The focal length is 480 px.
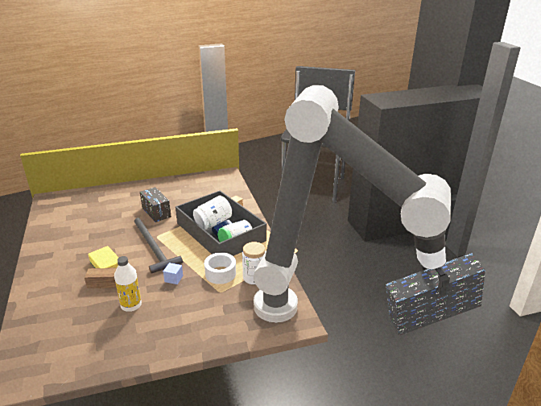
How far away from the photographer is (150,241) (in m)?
1.668

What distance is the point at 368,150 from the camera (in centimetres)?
103.7

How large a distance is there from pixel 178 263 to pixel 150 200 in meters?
0.344

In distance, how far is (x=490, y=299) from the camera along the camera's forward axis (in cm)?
261.3

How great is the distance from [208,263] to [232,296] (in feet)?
0.474

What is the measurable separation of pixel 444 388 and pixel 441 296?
1146 millimetres

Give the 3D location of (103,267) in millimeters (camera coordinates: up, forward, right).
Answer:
(-207, 1523, -539)

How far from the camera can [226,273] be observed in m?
1.499

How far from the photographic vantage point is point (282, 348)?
1311 mm

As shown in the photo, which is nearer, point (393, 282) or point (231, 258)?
point (393, 282)

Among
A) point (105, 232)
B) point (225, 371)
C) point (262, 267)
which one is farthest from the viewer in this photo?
point (225, 371)

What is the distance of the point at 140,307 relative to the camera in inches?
55.88

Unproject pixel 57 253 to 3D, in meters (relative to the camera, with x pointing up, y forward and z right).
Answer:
(-0.176, 1.643, -0.744)

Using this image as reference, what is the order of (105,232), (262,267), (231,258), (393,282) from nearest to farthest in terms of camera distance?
(393,282) → (262,267) → (231,258) → (105,232)

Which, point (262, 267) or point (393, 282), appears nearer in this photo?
point (393, 282)

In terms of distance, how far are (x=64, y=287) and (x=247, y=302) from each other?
58.8 cm

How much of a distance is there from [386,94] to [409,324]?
6.074 feet

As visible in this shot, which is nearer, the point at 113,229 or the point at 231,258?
the point at 231,258

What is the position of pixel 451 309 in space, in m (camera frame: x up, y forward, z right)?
(-0.274, 1.246, 0.462)

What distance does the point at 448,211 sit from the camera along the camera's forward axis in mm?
992

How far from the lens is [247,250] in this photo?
1.469 metres

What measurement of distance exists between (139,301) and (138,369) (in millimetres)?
239

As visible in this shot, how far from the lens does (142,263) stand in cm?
159.8
